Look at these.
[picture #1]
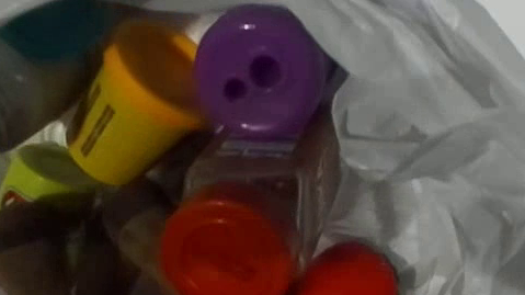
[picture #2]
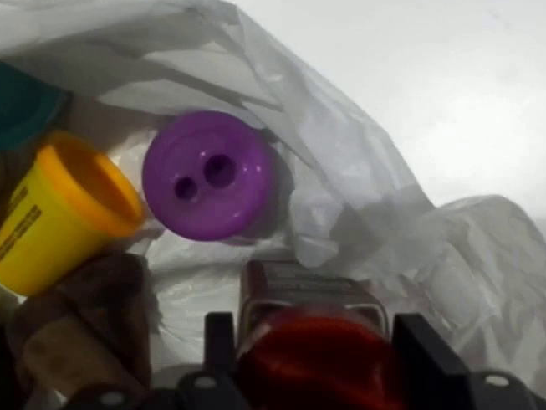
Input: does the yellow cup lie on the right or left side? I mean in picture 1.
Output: left
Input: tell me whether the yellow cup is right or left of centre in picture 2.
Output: left
